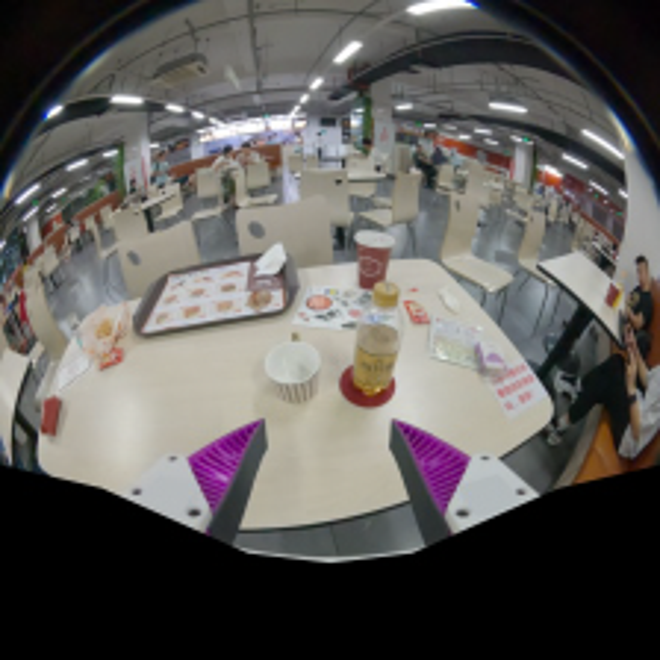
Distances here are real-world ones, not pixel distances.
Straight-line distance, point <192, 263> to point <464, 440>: 0.943 m.
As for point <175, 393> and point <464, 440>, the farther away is point <175, 393>.
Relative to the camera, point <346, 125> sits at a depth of 5.728 m.
